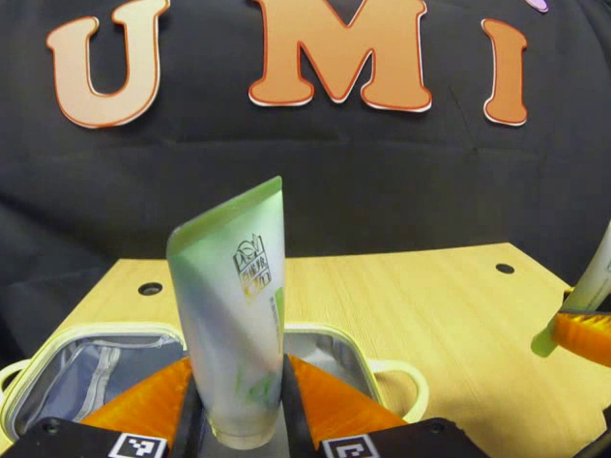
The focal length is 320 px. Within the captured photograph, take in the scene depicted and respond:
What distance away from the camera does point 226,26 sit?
0.448 metres

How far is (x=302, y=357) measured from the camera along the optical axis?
43.9 cm

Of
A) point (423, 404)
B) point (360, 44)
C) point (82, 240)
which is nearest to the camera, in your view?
point (423, 404)

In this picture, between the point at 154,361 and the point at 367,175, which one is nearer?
the point at 154,361

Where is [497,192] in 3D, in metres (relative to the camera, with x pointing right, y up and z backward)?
(0.530, 0.105, -0.722)

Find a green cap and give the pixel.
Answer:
[545,343]

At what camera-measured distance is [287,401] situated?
0.335ft

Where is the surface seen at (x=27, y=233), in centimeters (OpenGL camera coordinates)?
(-72.7, -1.7, -57.5)

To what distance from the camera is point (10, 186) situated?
50.7 centimetres

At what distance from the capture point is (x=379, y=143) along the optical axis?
62.3 cm

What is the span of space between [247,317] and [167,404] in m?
0.051

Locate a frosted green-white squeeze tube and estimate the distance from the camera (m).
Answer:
(231, 314), 0.090 m

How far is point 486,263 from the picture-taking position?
0.739 metres

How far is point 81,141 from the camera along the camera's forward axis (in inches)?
20.39

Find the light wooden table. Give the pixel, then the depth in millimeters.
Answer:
[449, 324], 535 millimeters

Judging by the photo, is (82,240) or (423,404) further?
(82,240)

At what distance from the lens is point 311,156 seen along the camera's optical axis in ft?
2.033

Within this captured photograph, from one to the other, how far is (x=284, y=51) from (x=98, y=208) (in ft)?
1.867

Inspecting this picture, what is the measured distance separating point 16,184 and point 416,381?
3.183 feet

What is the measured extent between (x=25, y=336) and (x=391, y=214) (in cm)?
117.5
